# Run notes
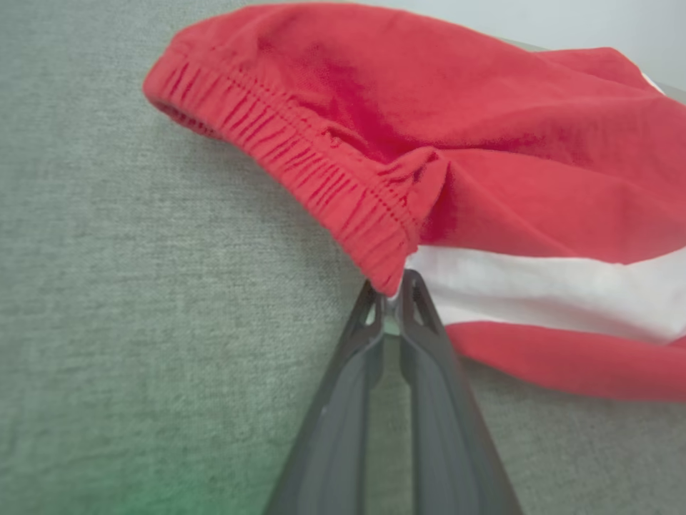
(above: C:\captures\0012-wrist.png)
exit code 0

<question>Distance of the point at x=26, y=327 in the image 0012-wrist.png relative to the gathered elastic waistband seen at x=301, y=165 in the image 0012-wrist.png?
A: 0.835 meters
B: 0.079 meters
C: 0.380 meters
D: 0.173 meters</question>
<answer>B</answer>
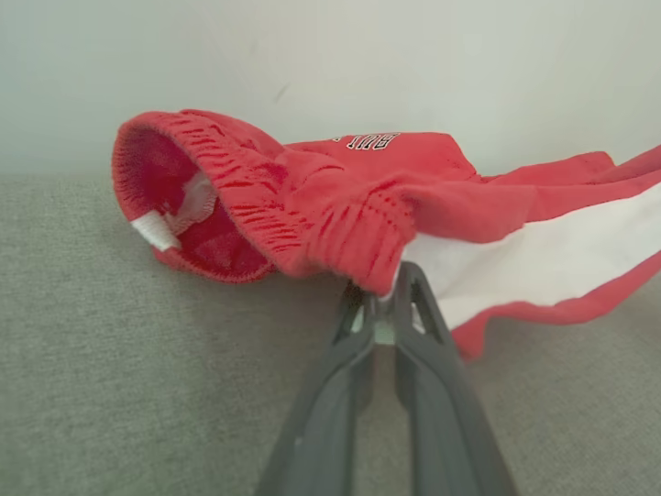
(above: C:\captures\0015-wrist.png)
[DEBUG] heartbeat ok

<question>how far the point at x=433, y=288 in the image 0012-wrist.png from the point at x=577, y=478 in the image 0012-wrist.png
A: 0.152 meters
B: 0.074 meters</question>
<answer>B</answer>
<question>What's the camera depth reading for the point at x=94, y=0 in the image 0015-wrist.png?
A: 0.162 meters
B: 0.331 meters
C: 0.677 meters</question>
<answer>B</answer>
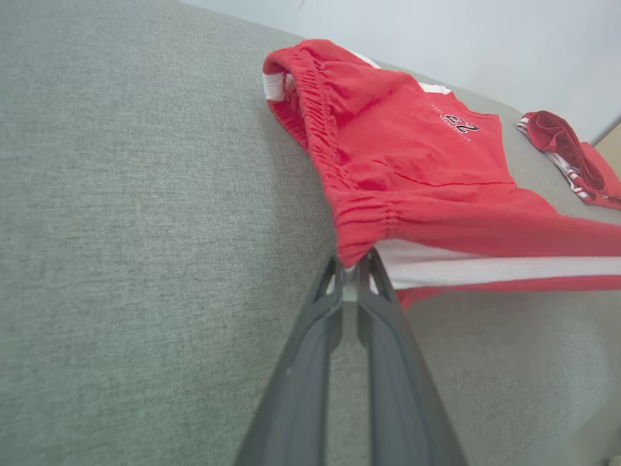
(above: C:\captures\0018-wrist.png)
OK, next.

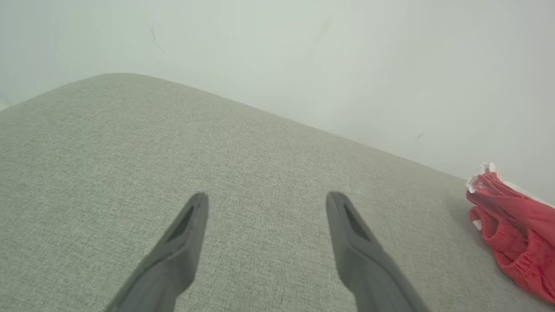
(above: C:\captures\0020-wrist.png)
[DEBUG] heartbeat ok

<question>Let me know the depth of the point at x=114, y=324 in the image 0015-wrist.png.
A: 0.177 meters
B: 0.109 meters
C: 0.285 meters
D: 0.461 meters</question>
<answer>A</answer>
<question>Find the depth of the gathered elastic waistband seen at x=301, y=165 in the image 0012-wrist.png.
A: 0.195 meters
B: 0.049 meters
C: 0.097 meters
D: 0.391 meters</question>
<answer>C</answer>
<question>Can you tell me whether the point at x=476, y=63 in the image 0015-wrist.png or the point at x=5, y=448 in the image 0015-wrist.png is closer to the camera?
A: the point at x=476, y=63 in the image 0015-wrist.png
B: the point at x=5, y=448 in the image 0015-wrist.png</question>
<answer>B</answer>
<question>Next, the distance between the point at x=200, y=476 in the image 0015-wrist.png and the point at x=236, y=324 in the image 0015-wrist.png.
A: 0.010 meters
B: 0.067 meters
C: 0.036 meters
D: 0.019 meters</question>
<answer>B</answer>
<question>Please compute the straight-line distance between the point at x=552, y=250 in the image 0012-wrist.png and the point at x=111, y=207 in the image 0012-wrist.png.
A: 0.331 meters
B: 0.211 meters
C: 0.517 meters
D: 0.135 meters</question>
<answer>D</answer>
